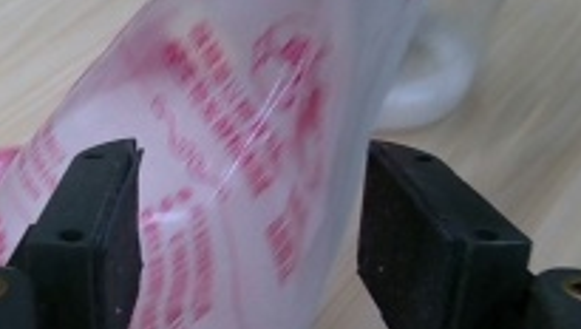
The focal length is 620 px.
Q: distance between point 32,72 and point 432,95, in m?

0.16 m

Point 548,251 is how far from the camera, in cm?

21 cm

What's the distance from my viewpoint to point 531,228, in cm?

22 cm

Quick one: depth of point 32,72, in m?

0.25 m

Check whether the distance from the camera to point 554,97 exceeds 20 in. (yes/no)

no

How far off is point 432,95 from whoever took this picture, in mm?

231 mm

